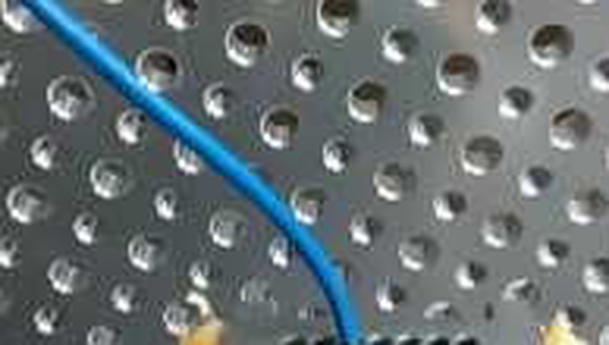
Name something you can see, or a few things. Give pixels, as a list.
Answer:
- blue cable [86, 45]

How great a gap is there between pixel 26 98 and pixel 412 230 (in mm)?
89

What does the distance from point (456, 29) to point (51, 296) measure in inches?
4.48

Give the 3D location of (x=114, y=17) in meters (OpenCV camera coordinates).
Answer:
(-0.038, -0.031, 0.198)

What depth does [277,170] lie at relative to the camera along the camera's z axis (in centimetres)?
21.2

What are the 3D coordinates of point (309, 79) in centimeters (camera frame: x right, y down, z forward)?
(0.1, -2.0, 20.5)

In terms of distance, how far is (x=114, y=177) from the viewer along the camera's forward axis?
0.217 metres

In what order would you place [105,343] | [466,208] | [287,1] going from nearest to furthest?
[287,1] → [466,208] → [105,343]

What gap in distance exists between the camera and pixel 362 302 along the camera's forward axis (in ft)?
0.747

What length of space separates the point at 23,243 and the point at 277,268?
5.8 centimetres

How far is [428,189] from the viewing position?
0.700 feet

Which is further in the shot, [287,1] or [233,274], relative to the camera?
[233,274]

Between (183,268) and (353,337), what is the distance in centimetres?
11.0

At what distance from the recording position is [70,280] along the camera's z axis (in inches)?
9.00

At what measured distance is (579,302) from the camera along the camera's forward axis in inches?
8.90

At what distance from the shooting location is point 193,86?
8.03 inches

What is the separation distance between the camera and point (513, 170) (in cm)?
21.1

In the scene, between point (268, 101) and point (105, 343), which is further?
point (105, 343)
